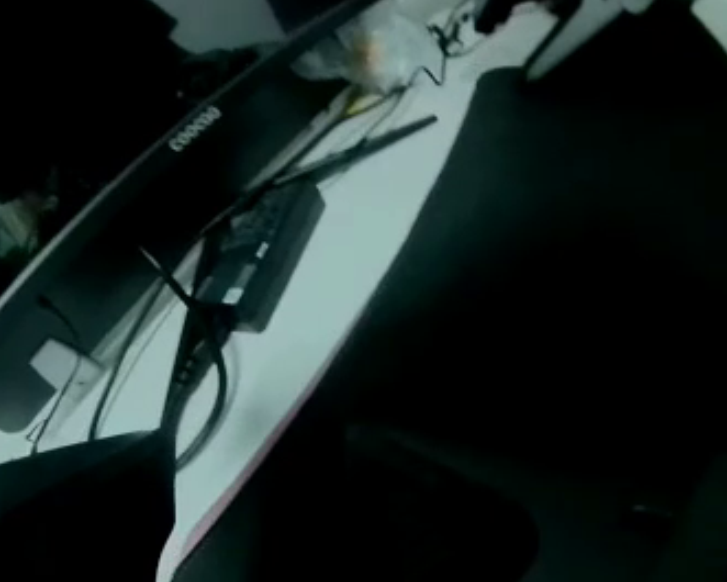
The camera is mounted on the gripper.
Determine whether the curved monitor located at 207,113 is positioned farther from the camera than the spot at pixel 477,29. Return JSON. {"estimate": false}
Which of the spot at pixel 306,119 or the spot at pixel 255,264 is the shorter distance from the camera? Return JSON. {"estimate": "spot at pixel 255,264"}
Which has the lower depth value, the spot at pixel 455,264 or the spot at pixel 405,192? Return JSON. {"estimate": "spot at pixel 455,264"}
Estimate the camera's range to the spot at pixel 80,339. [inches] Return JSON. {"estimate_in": 8.9}
